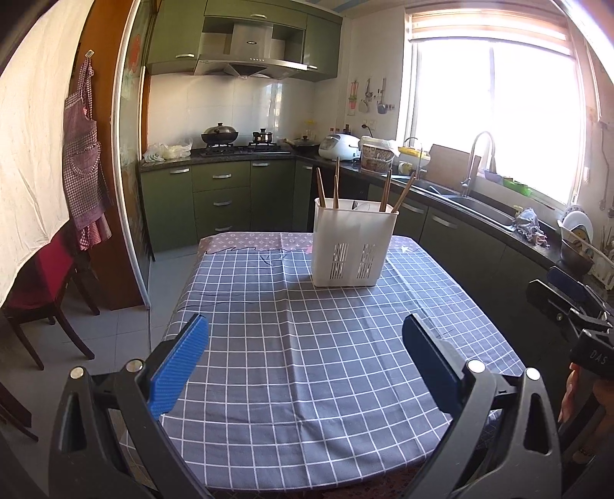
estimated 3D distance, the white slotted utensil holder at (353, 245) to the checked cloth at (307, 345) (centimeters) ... 18.8
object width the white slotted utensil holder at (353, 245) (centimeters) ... 14.0
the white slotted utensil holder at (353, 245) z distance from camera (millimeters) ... 408
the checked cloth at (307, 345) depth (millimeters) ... 321
